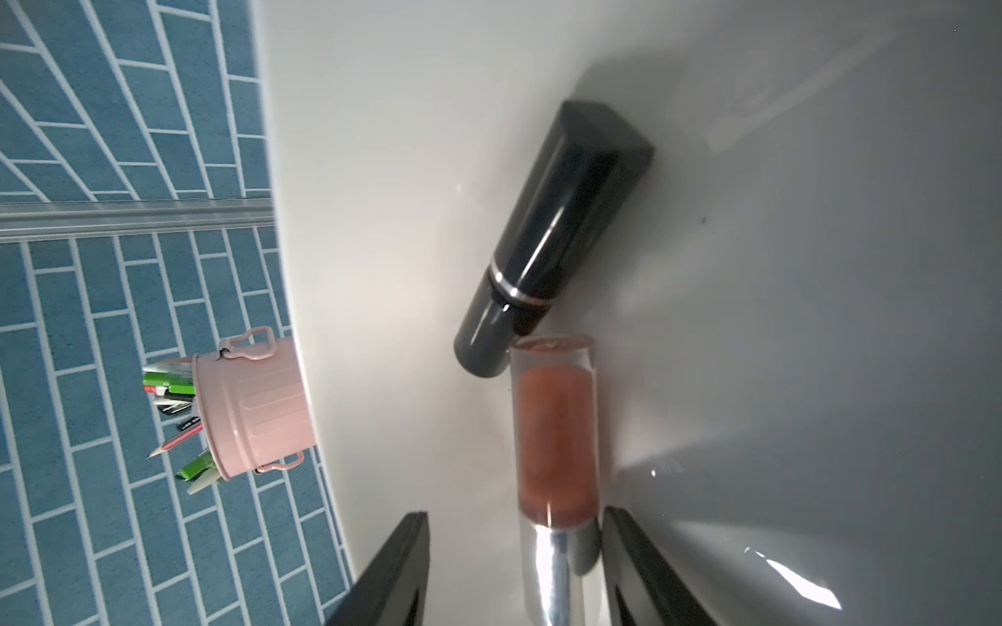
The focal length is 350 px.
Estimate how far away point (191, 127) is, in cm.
41.5
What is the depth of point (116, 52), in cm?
31.9
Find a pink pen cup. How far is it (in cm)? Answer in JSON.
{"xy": [248, 381], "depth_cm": 25.6}
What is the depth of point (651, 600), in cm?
6.1
